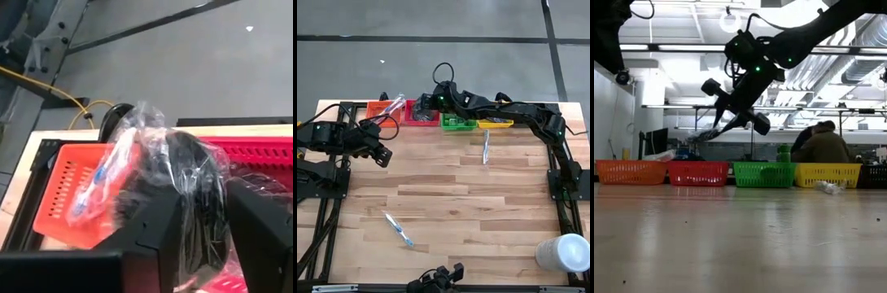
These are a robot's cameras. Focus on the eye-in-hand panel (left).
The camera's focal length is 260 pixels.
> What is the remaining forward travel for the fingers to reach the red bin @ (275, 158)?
The fingertips would draw even with the red bin @ (275, 158) after a forward move of 0.095 m.
